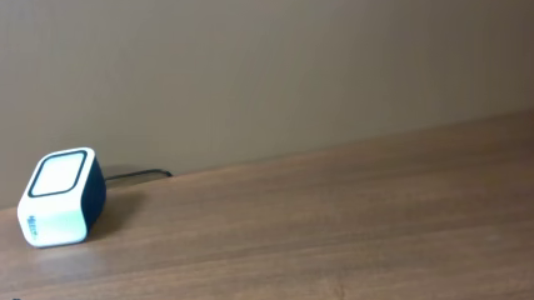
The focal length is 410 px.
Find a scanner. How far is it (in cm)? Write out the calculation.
Location: (59, 198)
Endpoints: (19, 202), (105, 192)
Size in the image = sqrt((105 - 19)^2 + (202 - 192)^2) = 87 px
Real size ≈ 11.0 cm
Distance from the camera = focal length * real size / size in the image = 410 * 11.0 / 87 = 51.8 cm
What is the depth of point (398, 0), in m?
0.532
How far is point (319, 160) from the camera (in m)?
0.592
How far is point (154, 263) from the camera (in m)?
0.449
